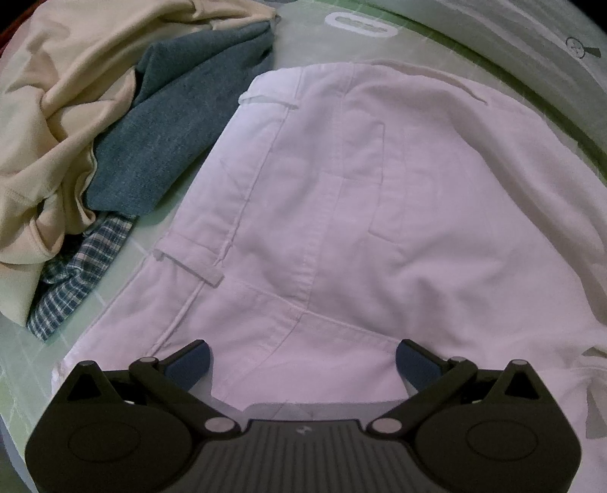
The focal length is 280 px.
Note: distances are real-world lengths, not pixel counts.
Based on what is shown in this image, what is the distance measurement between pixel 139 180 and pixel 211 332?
0.109 metres

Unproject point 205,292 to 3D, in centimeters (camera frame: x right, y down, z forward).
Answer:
(-5.5, 1.0, 14.1)

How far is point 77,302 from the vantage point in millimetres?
147

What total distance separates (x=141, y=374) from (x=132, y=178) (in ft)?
0.435

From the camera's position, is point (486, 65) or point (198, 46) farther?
point (486, 65)

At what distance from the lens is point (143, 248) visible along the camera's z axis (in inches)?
6.48

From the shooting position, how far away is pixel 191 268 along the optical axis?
0.144m

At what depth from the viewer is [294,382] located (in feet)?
0.435

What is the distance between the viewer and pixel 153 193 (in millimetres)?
158

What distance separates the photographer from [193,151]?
164mm

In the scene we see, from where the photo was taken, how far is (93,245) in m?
0.145

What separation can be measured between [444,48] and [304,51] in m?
0.199

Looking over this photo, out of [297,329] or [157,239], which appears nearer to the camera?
[297,329]

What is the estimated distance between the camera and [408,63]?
0.767ft

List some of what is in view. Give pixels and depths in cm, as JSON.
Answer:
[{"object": "green gridded mat", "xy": [125, 266], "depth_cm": 16.1}]

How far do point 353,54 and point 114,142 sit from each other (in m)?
0.252

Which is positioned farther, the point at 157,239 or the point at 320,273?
the point at 157,239

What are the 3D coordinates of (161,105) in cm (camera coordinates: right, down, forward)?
(-9.9, -11.2, 14.4)
